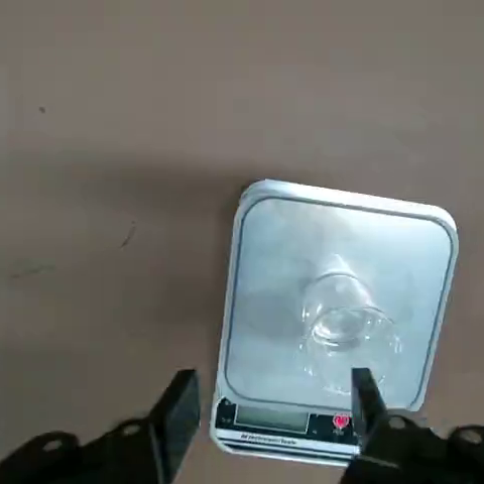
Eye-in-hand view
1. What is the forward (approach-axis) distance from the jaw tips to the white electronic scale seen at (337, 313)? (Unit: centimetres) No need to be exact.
Approximately 10 centimetres.
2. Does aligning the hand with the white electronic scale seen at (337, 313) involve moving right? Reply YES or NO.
YES
